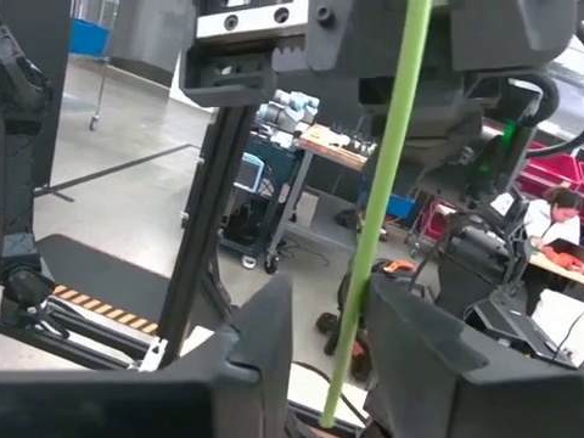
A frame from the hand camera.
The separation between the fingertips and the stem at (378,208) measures 2.8 centimeters.
